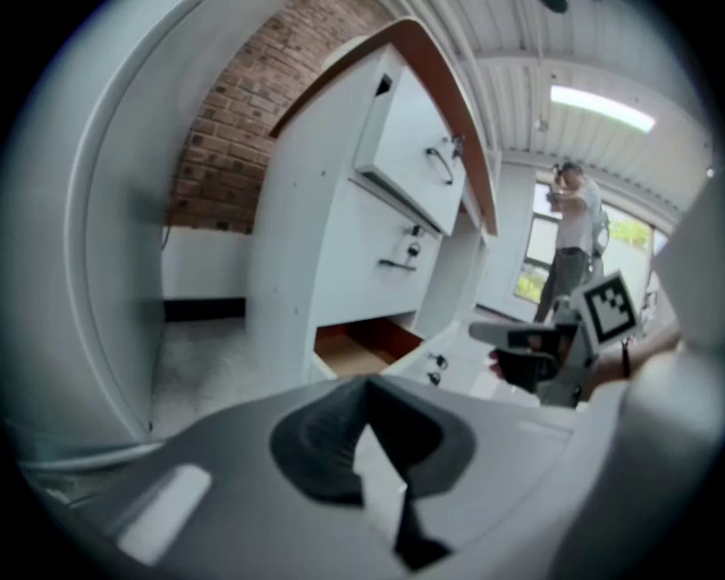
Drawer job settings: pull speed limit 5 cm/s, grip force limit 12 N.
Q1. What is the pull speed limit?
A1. 5 cm/s

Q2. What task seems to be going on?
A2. Someone seems to be using hand-held grippers to open or close the drawers of a white cabinet.

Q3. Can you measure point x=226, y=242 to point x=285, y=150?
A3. 40.7 cm

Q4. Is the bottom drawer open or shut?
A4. open

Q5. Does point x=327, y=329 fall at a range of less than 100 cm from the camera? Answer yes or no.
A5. yes

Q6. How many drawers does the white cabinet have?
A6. Three

